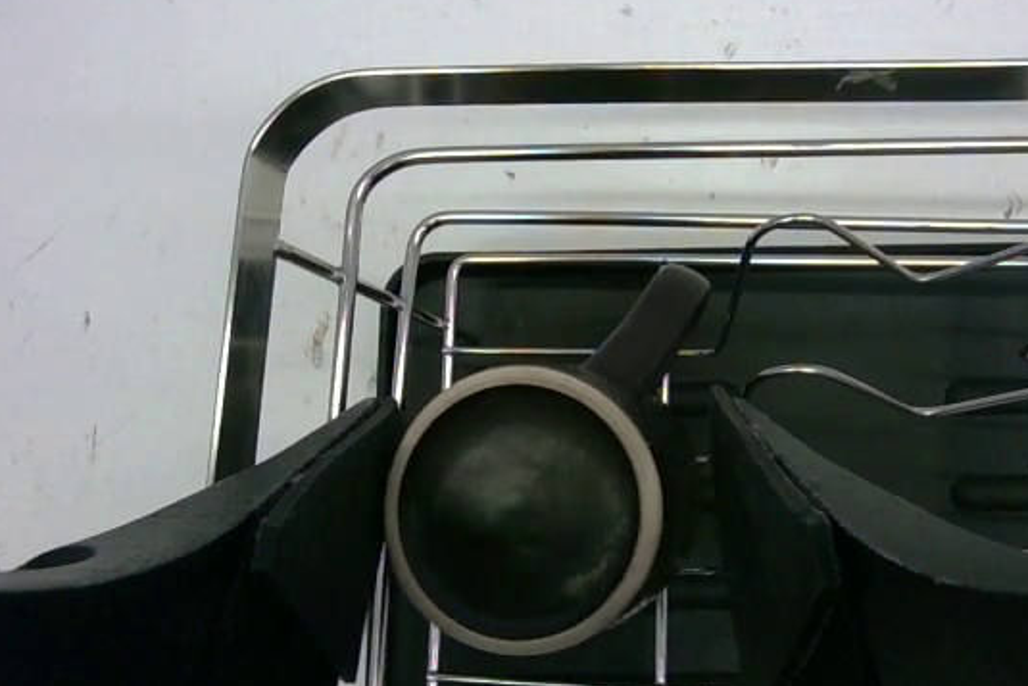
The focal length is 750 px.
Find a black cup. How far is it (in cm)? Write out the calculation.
Position in the image: (519, 519)
Edge pixels: (516, 366), (647, 603)
Span in pixels = sqrt((647 - 516)**2 + (603 - 366)**2) = 271 px
Real span ~ 4.7 cm
Distance from the camera = focal length * real span / span in pixels = 750 * 4.7 / 271 = 13.0 cm
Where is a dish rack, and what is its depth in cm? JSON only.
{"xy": [692, 81], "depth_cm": 14.2}
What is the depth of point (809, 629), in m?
0.083
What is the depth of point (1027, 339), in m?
0.233
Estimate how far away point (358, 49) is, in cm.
30.3
